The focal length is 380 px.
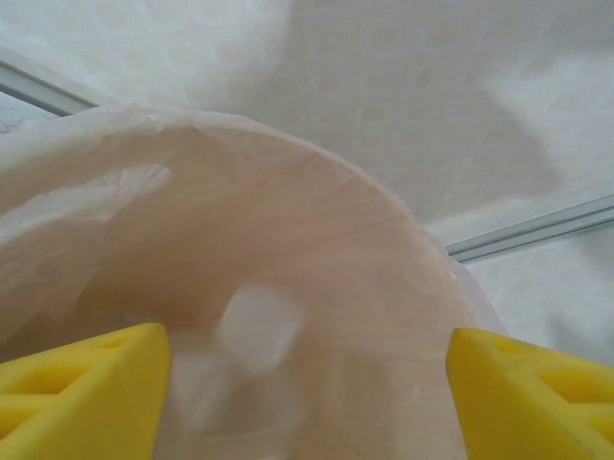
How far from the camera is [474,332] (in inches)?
3.40

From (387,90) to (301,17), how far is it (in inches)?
4.46

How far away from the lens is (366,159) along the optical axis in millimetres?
485

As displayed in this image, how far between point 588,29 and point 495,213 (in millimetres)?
328

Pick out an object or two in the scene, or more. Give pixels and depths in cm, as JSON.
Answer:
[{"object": "liner bag", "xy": [317, 249], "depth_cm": 22.5}]

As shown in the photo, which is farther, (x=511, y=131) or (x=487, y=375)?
(x=511, y=131)

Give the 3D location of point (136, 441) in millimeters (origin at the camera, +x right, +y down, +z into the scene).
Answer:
(-36, 45, 79)

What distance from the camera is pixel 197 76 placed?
37.7 centimetres

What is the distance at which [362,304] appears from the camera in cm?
24.1

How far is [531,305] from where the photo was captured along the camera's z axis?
23.21 inches

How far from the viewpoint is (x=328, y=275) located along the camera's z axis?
24.0cm

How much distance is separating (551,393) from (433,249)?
138mm

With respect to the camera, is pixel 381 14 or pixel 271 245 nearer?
pixel 271 245

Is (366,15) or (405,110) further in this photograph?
(405,110)

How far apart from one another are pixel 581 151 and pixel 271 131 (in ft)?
1.49

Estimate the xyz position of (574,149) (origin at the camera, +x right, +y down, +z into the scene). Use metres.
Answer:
(0.316, -0.093, 0.437)

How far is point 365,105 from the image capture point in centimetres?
39.7

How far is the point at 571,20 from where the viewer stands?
0.30m
